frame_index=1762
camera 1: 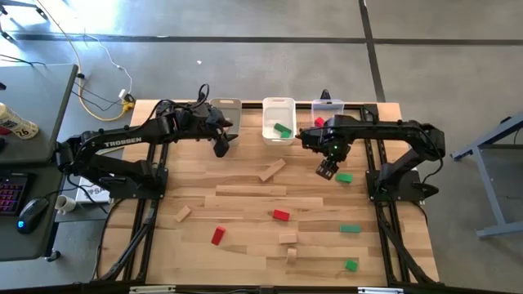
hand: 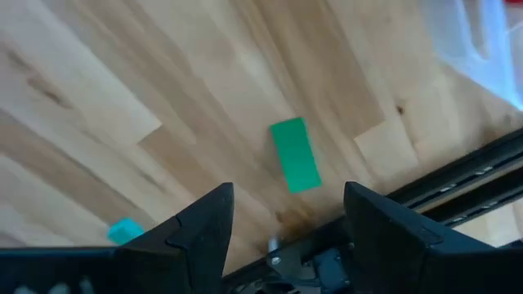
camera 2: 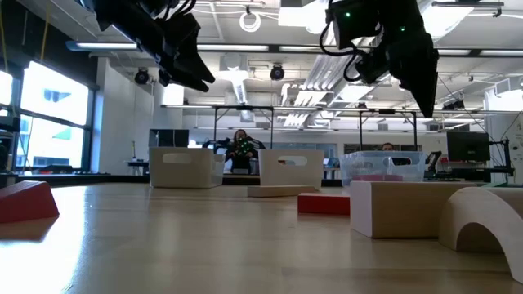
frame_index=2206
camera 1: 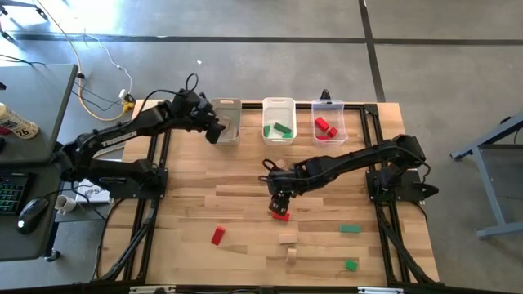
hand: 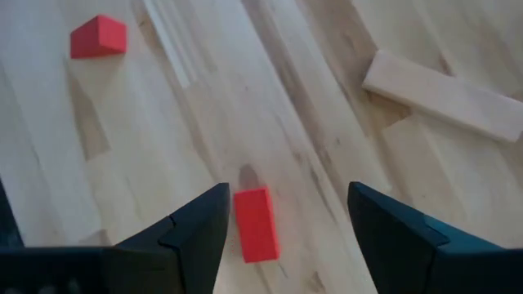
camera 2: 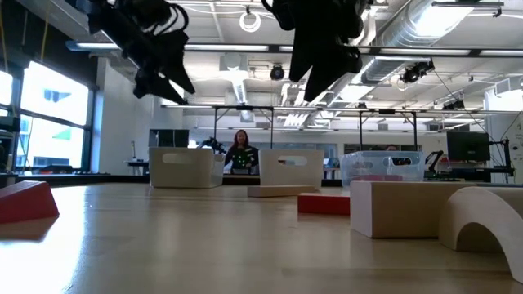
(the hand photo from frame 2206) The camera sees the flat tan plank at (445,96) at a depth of 21 cm.
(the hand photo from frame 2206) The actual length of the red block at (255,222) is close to 6 cm.
